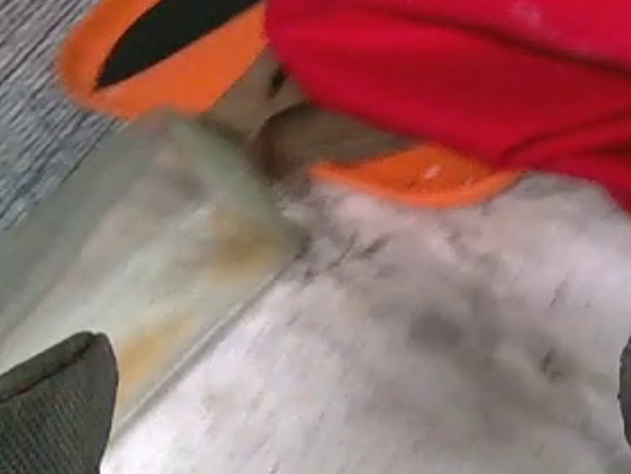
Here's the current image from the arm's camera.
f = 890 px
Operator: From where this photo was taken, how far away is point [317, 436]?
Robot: Roughly 25.9 centimeters
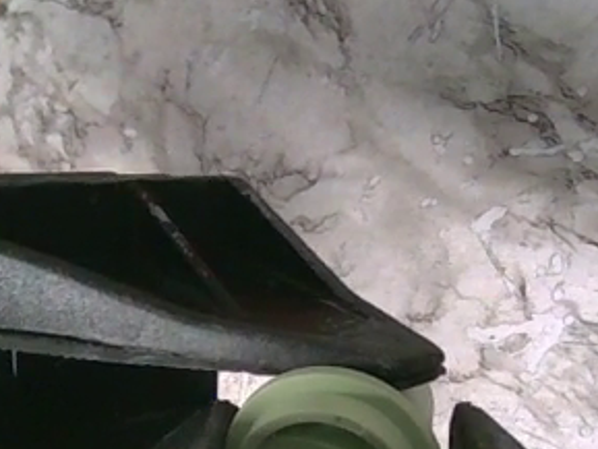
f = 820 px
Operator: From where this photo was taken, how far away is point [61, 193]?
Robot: Roughly 16.7 centimeters
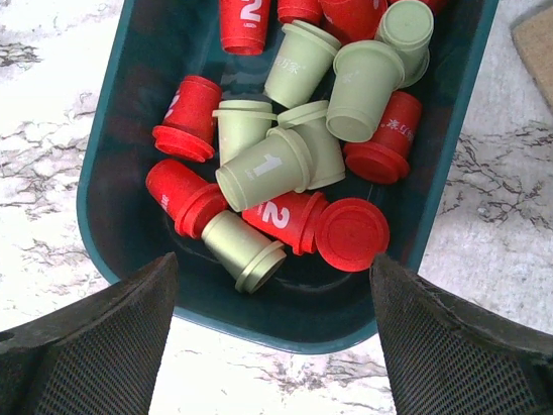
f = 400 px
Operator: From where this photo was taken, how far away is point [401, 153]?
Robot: Roughly 20.5 centimeters
